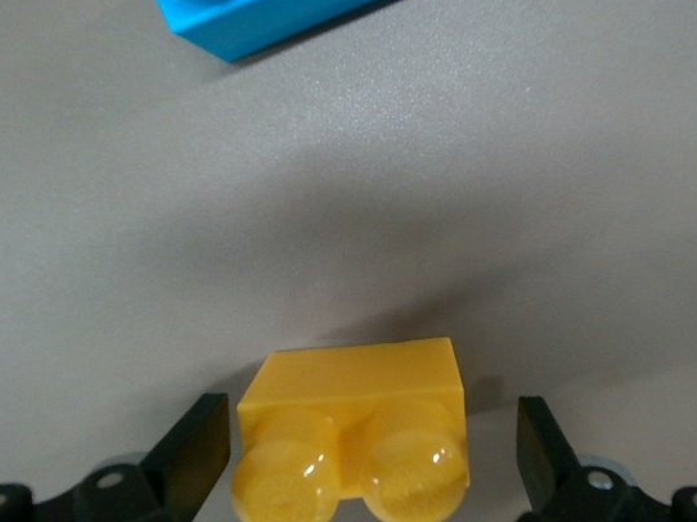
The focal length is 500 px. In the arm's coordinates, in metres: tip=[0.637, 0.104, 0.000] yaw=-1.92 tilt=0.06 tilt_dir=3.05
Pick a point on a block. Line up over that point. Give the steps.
Block: at (351, 432)
Where the gripper would land: (375, 407)
Offset right in the picture ~ -0.004 m
Offset up in the picture ~ 0.009 m (as if seen from straight overhead; perspective puts the point's pixel below the landing spot)
Picture right, in the arm's axes = (cos(yaw), sin(yaw)) = (cos(-1.92), sin(-1.92)) = (-0.342, -0.940)
Picture up, in the arm's axes = (-sin(yaw), cos(yaw)) = (0.940, -0.342)
Move = offset right * picture right + offset up * picture up = -0.004 * (-0.342, -0.940) + 0.009 * (0.940, -0.342) = (0.010, 0.001) m
New position = tip + move = (0.637, 0.104) + (0.010, 0.001) = (0.647, 0.105) m
Distance to move = sqrt(0.010**2 + 0.001**2) = 0.010 m
Lined up to begin with (within 0.02 m)? 0.010 < 0.02, so yes
